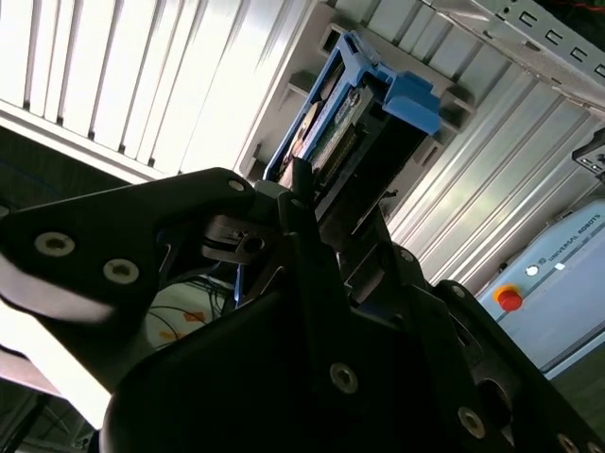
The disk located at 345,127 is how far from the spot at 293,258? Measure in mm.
approx 69 mm
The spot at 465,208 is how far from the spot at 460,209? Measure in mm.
approx 6 mm
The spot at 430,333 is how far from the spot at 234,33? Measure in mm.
approx 401 mm
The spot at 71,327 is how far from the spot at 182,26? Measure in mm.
approx 412 mm
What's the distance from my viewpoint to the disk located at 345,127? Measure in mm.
About 141 mm.
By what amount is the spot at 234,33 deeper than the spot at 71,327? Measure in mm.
I'd say 332 mm.
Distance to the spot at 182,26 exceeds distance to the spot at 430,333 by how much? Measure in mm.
It's 311 mm deeper.
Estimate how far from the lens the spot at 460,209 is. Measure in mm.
Maybe 500 mm.
